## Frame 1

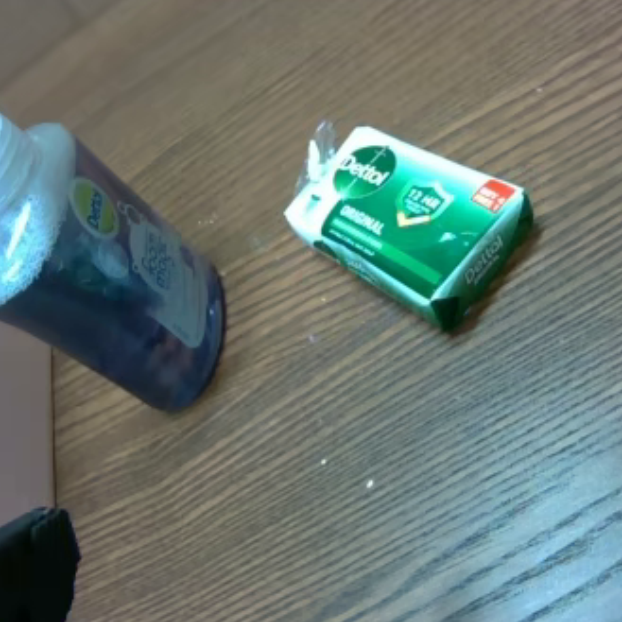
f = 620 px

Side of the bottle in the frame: left.
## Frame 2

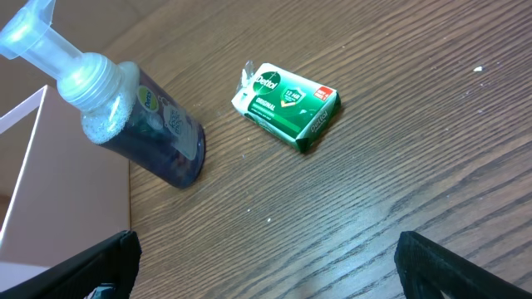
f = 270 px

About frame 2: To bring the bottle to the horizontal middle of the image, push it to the right.
